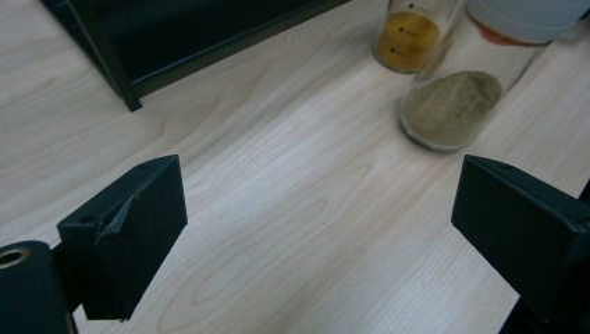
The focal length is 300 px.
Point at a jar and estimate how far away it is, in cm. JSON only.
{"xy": [503, 29], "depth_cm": 19.4}
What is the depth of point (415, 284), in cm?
22.2
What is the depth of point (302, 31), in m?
0.36
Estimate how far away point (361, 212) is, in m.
0.24
